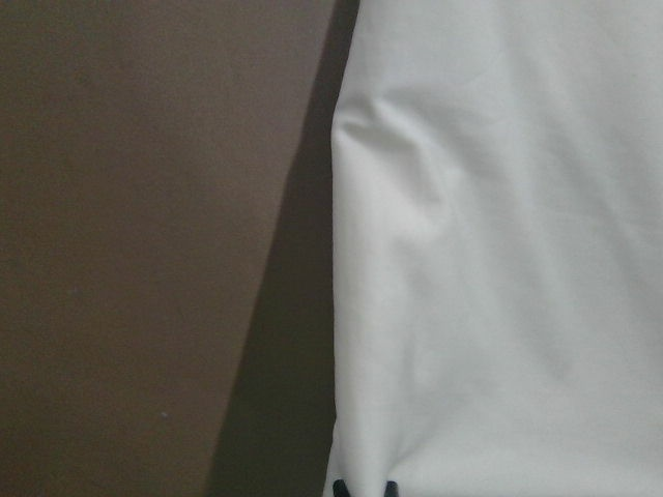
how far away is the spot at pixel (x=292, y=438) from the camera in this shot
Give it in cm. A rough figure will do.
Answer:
Maybe 19 centimeters.
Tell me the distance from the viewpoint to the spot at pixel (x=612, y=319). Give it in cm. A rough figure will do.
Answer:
It's about 21 centimeters away.
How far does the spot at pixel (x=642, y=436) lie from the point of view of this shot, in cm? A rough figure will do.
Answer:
Its depth is about 21 centimeters.
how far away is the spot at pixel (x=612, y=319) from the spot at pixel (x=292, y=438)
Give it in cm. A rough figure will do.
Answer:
The distance is about 14 centimeters.
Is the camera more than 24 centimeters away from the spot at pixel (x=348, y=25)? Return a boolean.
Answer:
False
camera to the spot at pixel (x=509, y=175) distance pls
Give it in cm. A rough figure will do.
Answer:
19 centimeters from the camera.
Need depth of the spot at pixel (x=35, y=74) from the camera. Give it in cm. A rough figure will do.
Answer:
The spot at pixel (x=35, y=74) sits about 16 centimeters away.
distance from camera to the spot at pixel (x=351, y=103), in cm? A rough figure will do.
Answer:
About 17 centimeters.
